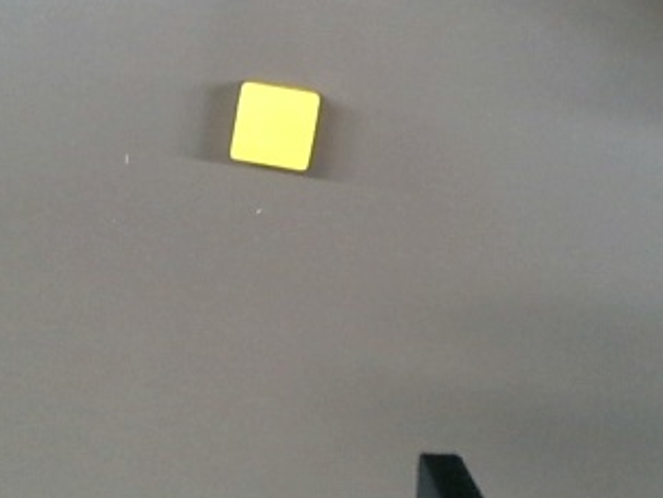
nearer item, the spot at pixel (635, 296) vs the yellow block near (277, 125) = yellow block near (277, 125)
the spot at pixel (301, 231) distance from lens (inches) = 23.2
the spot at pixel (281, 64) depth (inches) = 22.2
